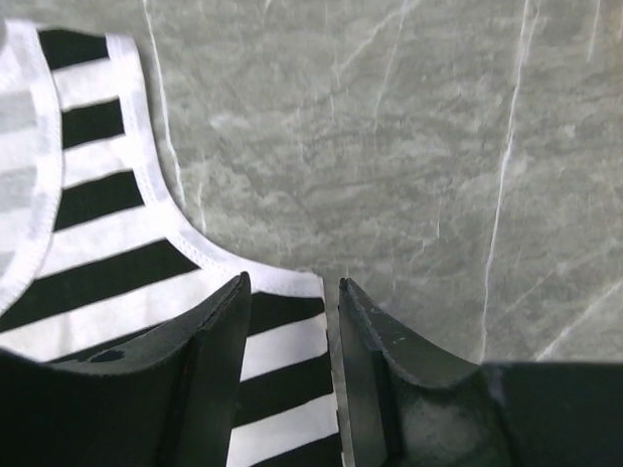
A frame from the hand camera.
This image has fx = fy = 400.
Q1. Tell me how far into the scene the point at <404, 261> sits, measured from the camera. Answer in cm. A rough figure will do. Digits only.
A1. 21

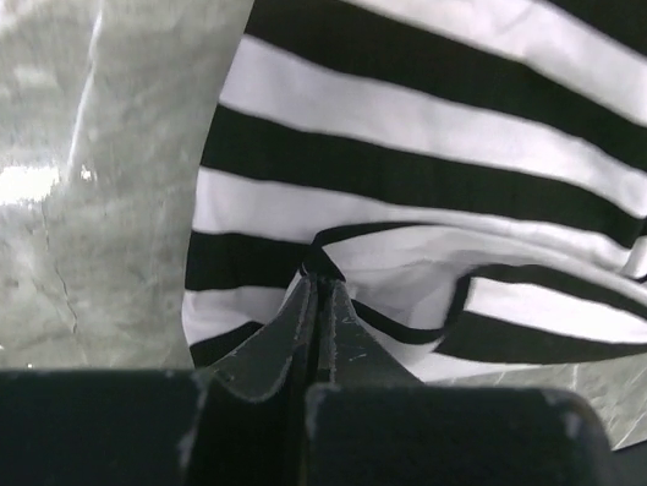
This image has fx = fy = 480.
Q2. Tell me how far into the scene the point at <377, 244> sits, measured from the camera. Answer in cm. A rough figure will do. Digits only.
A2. 17

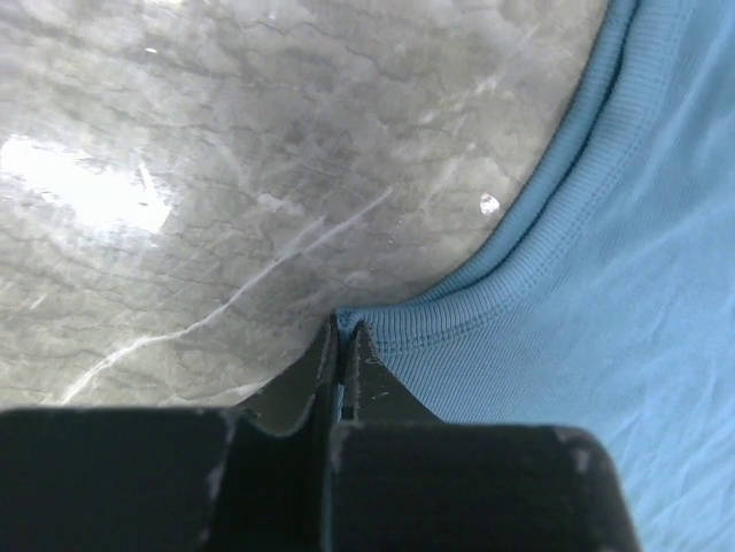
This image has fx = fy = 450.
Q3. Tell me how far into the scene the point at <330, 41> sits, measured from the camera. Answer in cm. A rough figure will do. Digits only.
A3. 11

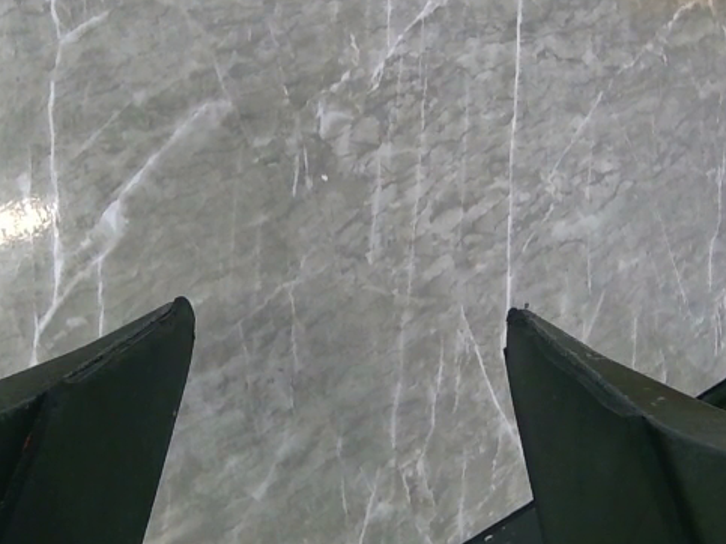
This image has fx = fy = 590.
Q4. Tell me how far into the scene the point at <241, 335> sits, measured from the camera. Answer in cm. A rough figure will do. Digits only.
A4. 33

